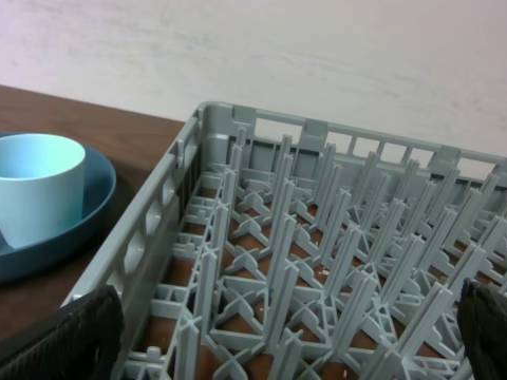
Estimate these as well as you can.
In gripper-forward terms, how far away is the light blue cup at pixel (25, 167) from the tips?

198 millimeters forward.

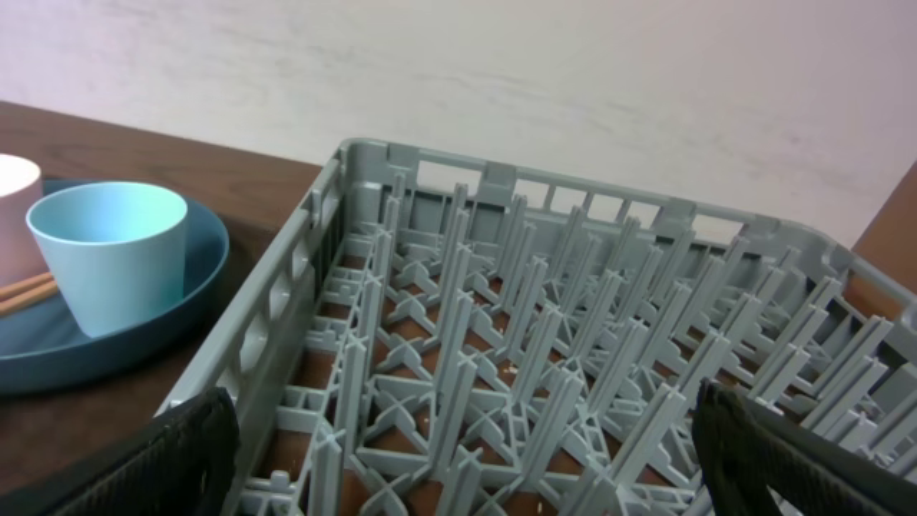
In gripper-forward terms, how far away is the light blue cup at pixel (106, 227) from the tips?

206 millimeters forward.

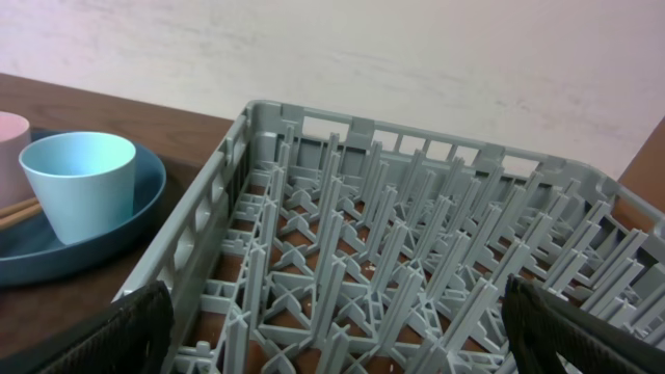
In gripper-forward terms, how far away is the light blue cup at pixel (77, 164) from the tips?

198 millimeters forward.

